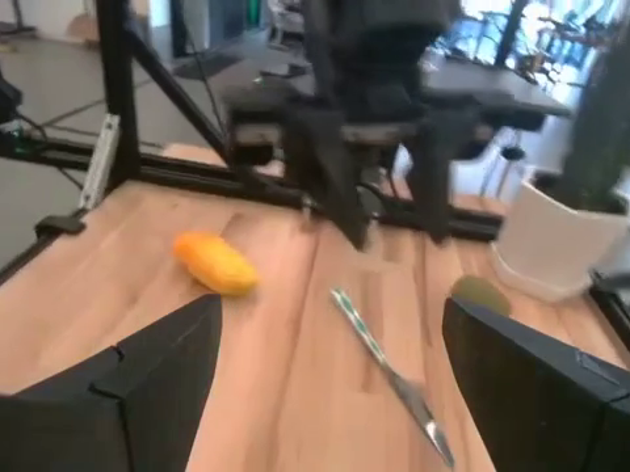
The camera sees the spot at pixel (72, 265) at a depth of 49.7 centimeters.
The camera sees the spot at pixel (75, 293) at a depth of 46.0 centimeters.
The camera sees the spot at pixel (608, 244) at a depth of 51.2 centimeters.
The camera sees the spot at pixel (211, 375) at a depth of 9.7 centimeters.
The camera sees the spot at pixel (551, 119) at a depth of 94.7 centimeters.
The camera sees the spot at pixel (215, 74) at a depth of 408.8 centimeters.
